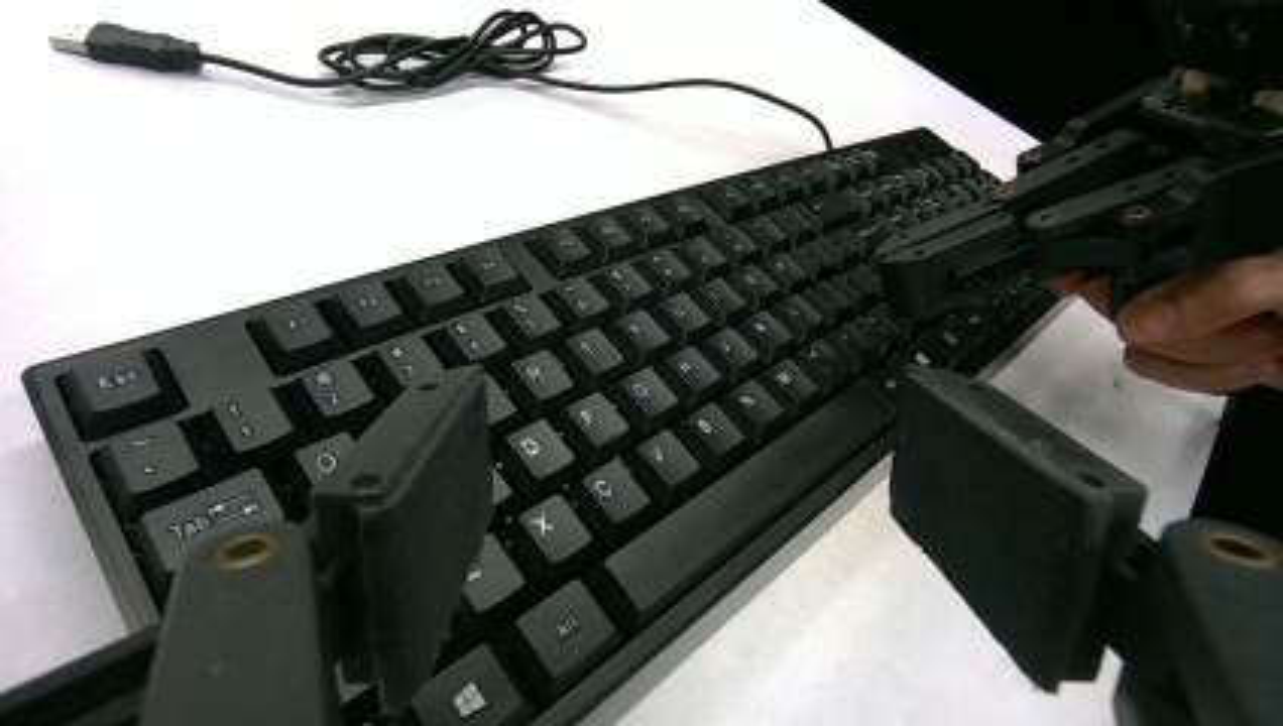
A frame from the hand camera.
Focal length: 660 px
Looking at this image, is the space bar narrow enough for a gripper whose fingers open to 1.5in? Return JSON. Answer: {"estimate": true}
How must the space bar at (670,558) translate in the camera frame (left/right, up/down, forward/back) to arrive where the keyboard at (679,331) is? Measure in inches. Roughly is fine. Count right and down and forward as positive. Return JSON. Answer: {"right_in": 0, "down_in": -2, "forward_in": 2}
